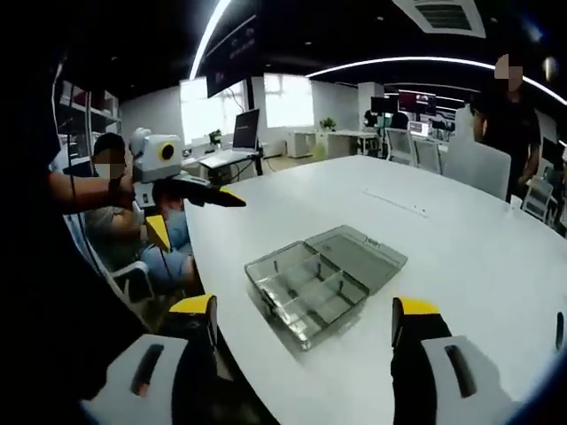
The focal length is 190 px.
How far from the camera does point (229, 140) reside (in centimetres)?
356.0

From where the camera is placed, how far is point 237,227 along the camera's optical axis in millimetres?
489

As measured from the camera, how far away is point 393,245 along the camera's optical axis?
0.371 meters

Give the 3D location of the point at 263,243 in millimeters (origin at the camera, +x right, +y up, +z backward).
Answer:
(-77, -63, -421)

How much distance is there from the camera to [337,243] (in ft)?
1.189

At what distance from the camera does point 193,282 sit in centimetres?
68.5

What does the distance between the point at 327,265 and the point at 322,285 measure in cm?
5.6

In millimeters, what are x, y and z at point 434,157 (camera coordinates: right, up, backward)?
(1495, 638, -1571)

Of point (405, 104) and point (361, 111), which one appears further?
point (361, 111)

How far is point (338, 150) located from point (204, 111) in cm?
357.7

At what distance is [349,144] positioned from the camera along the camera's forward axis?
4.522 metres

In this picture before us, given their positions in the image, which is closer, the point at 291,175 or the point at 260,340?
the point at 260,340

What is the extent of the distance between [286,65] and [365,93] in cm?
286.6

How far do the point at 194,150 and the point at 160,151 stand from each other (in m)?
2.901

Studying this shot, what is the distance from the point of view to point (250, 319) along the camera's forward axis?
0.245 m

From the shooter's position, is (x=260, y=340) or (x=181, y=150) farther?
(x=181, y=150)

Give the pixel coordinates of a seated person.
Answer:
(115, 220)

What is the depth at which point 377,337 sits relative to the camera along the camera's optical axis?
7.79 inches
